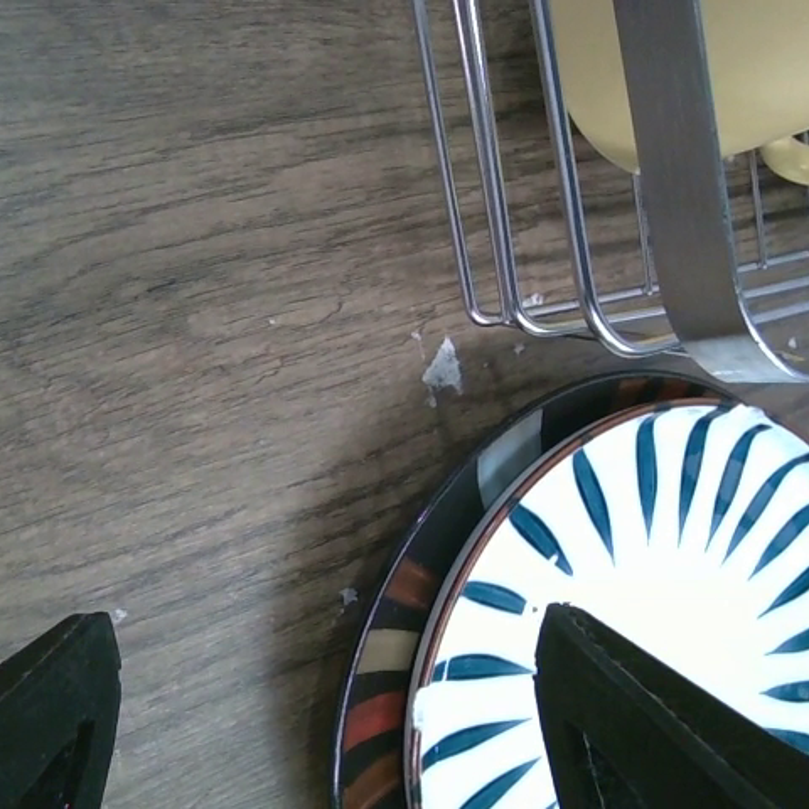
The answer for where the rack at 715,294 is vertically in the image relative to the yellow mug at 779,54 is down.
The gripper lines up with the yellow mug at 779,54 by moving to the right.
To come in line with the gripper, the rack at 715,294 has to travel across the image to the left.
